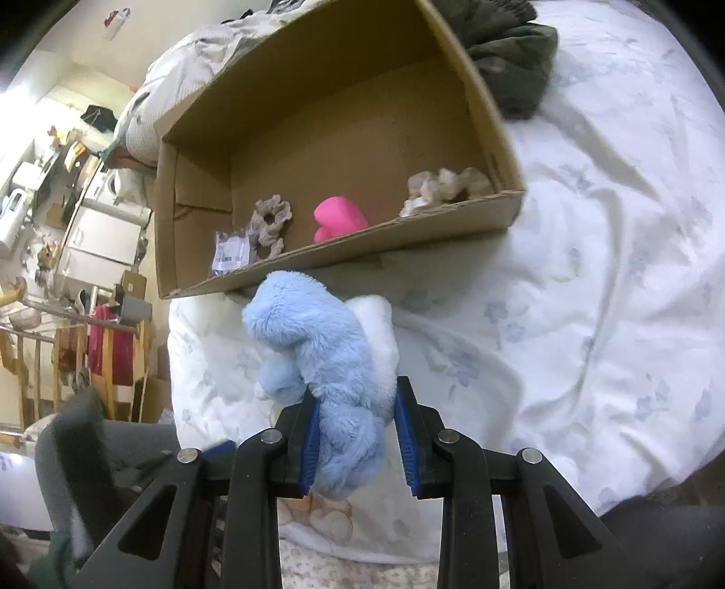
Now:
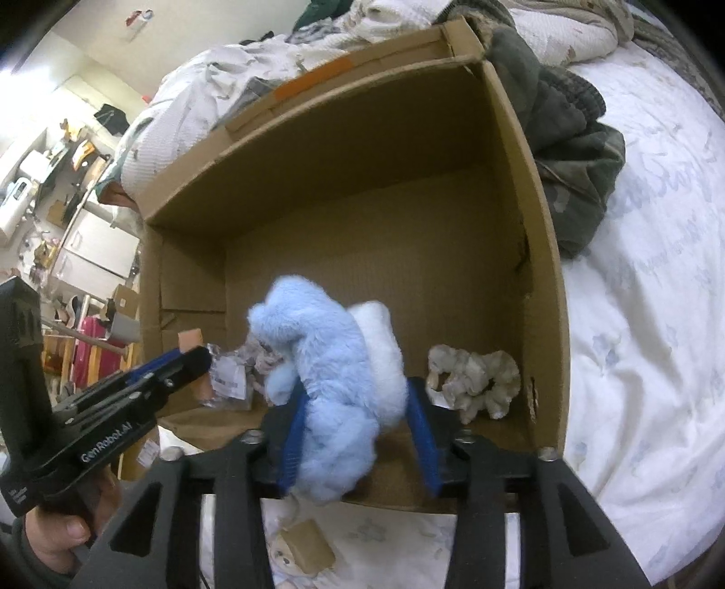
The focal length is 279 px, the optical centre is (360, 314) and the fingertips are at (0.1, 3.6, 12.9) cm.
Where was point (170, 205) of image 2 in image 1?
[182, 121]
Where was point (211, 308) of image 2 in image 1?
[220, 207]
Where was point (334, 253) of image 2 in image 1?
[321, 134]
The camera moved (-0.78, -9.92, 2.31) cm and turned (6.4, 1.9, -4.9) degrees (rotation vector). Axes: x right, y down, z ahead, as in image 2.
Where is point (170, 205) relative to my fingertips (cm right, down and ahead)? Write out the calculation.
Match in image 1: (182, 121)
Lens distortion: too large to triangulate
Depth by eye: about 17.3 cm
Right of the camera: about -15.3 cm
Down from the camera: about -8.7 cm
Offset = (right, down, depth) - fingertips = (-15.3, -8.7, 17.3) - (0.1, 3.6, 12.9) = (-15.4, -12.3, 4.4) cm
Would the fingertips close on that exact spot? no
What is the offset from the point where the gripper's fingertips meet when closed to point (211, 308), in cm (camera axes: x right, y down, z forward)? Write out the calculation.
Match in image 1: (220, 207)
Lens distortion: too large to triangulate
Depth by eye: about 25.9 cm
Right of the camera: about -15.3 cm
Down from the camera: about -0.6 cm
Offset = (right, down, depth) - fingertips = (-15.3, -0.6, 25.9) - (0.1, 3.6, 12.9) = (-15.4, -4.2, 13.0) cm
Would the fingertips close on that exact spot? no
